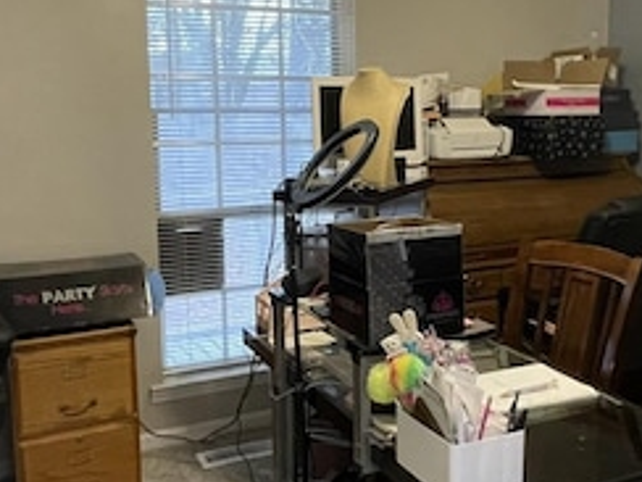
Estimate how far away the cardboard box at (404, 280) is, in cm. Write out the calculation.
Endpoints: (327, 285), (464, 285)
Physical size ≈ 29.8 cm
Apparent size = 464 − 327 = 137 px
Focal length ≈ 790 px
Distance = focal length × physical size ÷ apparent size = 790 × 29.8 ÷ 137 = 171.8 cm
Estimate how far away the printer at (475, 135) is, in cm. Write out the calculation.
Endpoints: (427, 138), (513, 138)
Physical size ≈ 34.5 cm
Apparent size = 513 − 427 = 86 px
Distance = focal length × physical size ÷ apparent size = 790 × 34.5 ÷ 86 = 316.9 cm
